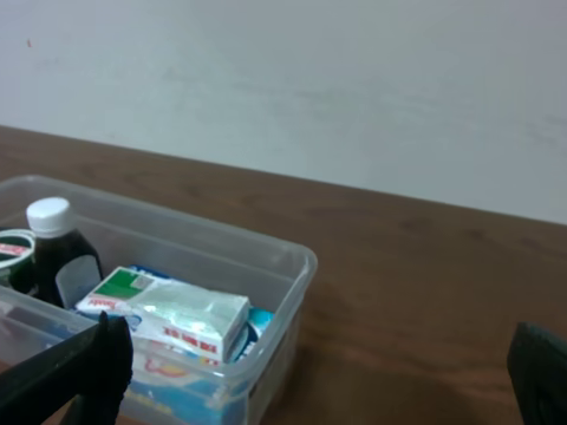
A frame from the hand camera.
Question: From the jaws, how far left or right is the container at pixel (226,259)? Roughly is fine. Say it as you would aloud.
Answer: Eight centimetres left

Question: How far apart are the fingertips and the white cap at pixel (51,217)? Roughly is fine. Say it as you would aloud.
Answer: Twenty-eight centimetres

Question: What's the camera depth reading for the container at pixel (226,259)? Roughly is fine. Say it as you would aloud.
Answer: Thirty-four centimetres

